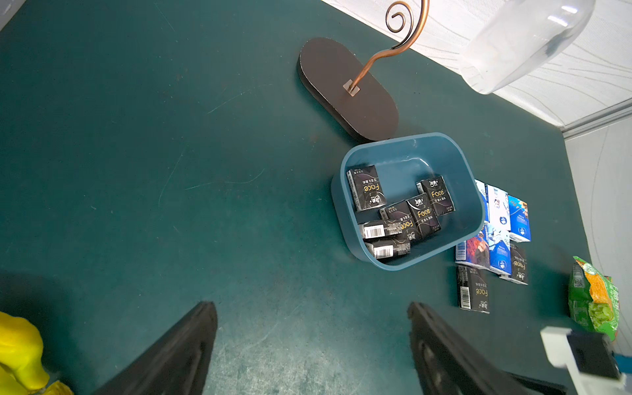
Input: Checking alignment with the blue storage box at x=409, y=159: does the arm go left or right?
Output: For the blue storage box at x=409, y=159, it's right.
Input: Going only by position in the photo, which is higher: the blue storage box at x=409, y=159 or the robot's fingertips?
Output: The blue storage box at x=409, y=159 is higher in the photo.
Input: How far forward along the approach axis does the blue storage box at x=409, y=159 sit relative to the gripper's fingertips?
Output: Still 32.0 cm.
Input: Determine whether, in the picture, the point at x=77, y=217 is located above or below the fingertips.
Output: In the picture, the point at x=77, y=217 is above the fingertips.
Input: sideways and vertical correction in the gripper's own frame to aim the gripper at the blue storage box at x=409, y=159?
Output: Shift 17.3 cm right and 4.4 cm down.
